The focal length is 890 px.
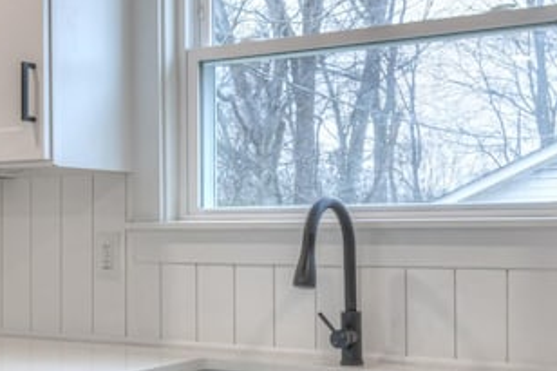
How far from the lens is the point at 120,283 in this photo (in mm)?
2328

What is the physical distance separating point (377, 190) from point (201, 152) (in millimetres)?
501

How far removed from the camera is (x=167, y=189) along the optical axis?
2.30 m

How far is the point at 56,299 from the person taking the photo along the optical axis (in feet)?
7.96

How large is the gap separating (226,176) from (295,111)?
26 cm

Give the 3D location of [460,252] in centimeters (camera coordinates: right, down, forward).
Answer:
(38, 14, 185)

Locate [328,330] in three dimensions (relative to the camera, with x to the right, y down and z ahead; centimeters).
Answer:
(11, 33, 201)

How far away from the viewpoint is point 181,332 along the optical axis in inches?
87.6

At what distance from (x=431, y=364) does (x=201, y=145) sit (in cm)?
85

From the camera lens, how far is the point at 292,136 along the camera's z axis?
2.21m

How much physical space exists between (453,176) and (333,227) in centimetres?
29

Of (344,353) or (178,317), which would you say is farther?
(178,317)

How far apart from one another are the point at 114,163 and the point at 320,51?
593 mm

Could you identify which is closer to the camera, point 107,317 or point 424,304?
point 424,304

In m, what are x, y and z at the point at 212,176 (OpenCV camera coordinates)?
(-0.17, -0.02, 2.32)

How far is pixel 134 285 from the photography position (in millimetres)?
2306

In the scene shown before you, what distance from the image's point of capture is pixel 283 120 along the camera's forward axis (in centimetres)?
223

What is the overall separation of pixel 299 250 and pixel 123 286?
53cm

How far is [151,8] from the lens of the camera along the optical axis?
2338mm

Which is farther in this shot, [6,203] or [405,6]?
[6,203]

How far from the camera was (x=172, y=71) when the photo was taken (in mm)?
2338
